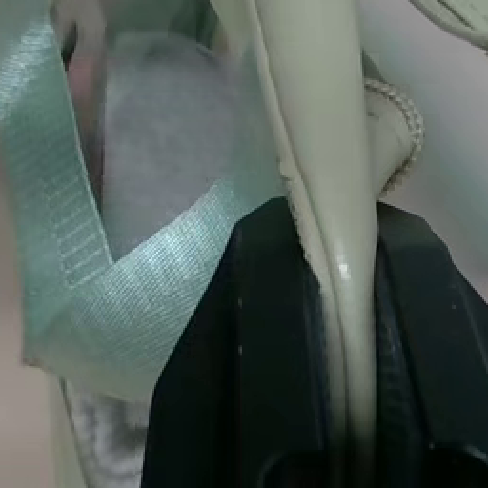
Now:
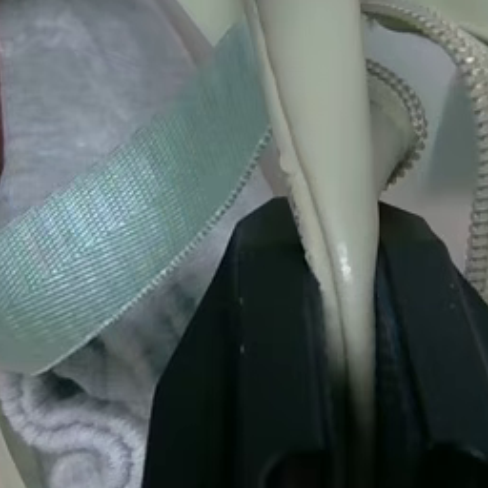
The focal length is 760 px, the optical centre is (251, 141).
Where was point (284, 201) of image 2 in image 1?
on the gripper
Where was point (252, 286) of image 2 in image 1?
on the gripper
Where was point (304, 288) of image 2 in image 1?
on the gripper
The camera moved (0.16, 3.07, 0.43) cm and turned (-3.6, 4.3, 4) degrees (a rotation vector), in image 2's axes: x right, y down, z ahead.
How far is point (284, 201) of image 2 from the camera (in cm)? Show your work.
Match in image 1: it moves with the camera, so can't triangulate
Depth by eye ≈ 8.4 cm
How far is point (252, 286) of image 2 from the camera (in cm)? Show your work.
Match in image 1: it moves with the camera, so can't triangulate
Depth by eye ≈ 6.9 cm
